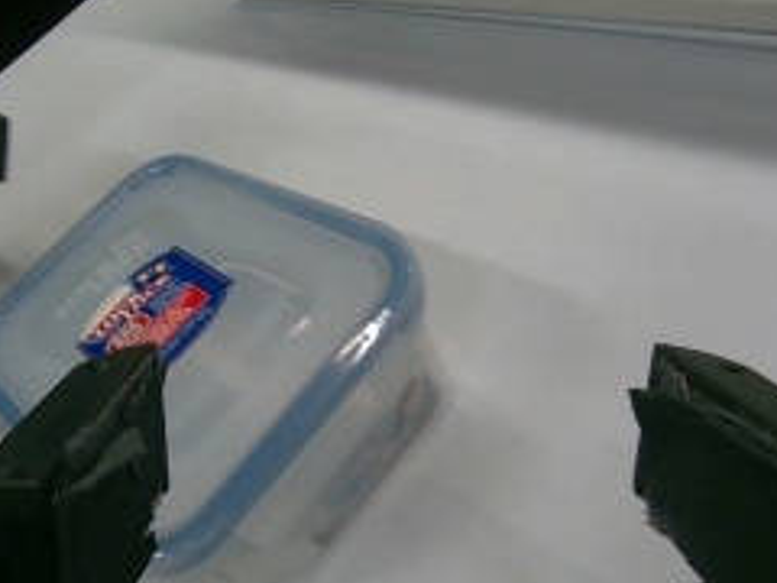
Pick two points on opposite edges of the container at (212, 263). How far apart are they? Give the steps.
Actual size: about 11.8 cm
Edge pixels: (83, 221), (367, 492)
Size in pixels = sqrt((367 - 83)^2 + (492 - 221)^2) = 393 px
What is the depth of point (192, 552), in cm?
13.5
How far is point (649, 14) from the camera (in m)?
0.236
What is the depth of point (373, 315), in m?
0.147
